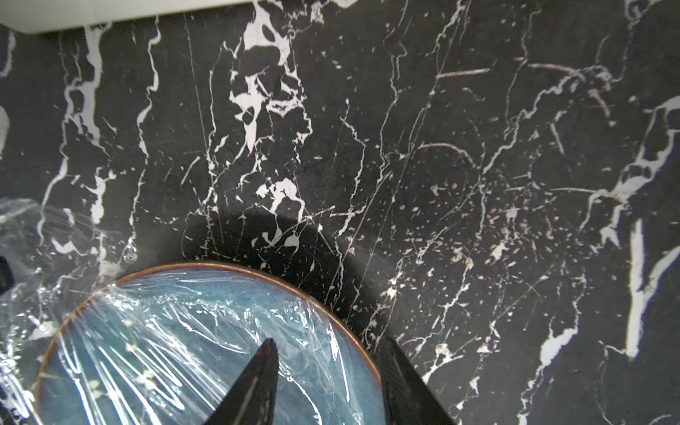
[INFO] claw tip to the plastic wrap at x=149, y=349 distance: 12.7 centimeters.
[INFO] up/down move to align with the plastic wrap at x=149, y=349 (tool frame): 4.8 centimeters down.
